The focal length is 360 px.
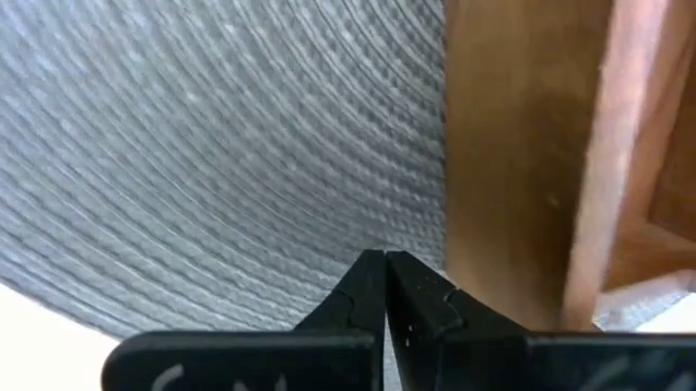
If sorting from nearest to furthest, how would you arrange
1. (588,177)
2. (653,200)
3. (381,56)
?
(588,177) < (381,56) < (653,200)

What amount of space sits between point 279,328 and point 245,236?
0.036 m

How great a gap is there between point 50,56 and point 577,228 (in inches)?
4.54

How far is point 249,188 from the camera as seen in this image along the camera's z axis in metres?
0.096

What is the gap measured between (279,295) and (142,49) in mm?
76

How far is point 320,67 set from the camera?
88 millimetres

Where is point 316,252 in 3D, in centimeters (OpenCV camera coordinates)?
(-1.0, 1.8, 10.9)

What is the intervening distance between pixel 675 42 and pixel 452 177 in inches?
3.19

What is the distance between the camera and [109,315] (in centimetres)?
10.1

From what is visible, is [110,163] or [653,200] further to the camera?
[653,200]

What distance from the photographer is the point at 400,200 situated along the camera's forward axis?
4.26 inches

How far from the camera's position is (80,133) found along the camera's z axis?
8.1 cm

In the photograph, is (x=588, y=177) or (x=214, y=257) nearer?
(x=588, y=177)

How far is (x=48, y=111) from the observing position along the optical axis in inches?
3.07

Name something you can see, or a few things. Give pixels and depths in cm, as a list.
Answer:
- tray (511, 142): 8.2 cm
- grey mat (217, 142): 8.9 cm

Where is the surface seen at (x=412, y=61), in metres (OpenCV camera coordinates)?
(0.017, -0.035, 0.092)

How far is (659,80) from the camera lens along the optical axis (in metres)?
0.112

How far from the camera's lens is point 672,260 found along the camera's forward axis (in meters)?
0.126
